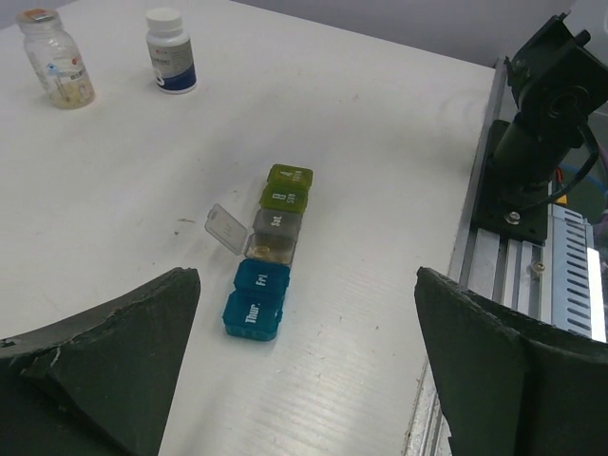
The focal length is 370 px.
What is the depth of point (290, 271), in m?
0.289
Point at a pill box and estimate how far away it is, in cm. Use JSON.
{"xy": [252, 313], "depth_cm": 26.1}
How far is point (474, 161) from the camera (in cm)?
42.8
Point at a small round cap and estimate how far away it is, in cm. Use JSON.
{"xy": [163, 19], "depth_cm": 41.3}
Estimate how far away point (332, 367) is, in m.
0.265
